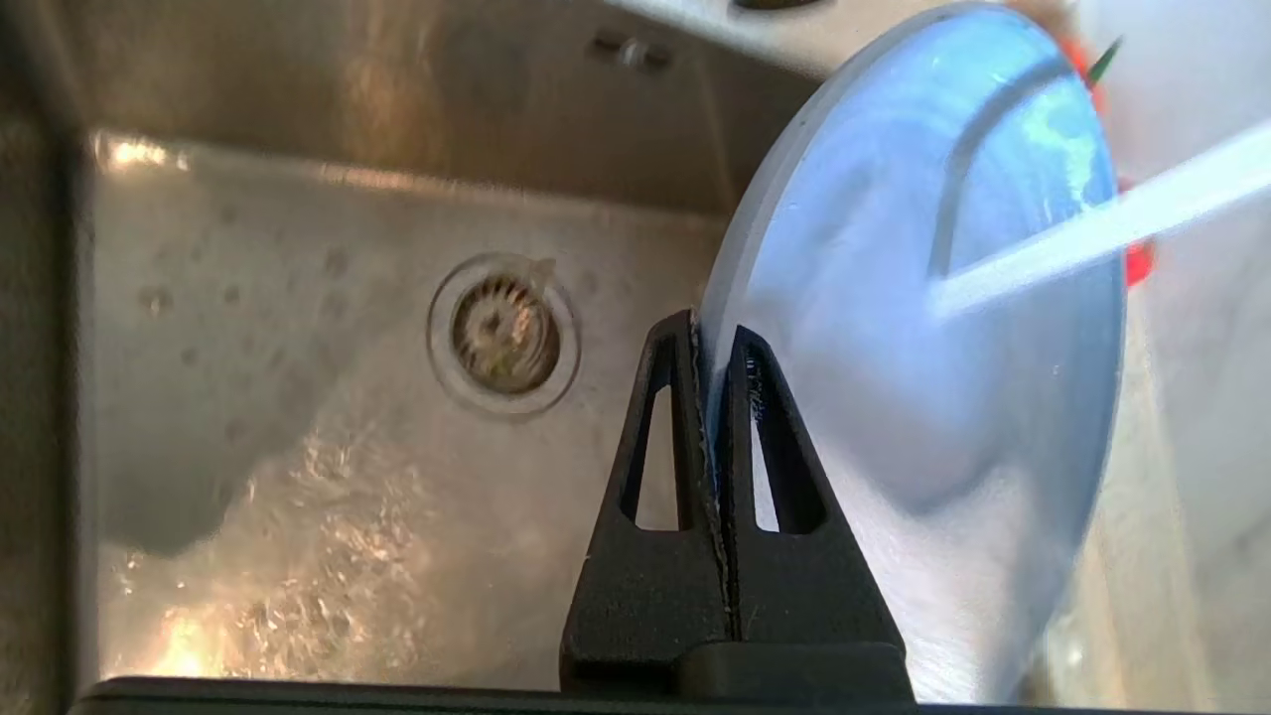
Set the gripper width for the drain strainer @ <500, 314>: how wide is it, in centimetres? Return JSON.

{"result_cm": 11.2}

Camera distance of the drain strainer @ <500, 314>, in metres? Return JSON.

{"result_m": 0.457}

